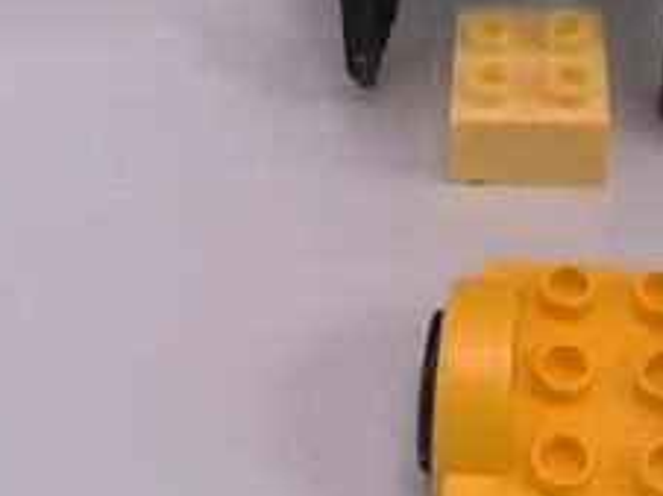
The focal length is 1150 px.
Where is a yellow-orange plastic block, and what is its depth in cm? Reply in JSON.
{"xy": [532, 121], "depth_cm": 23.1}
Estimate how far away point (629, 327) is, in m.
0.19
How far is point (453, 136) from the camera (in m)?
0.23
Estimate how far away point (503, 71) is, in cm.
23.6
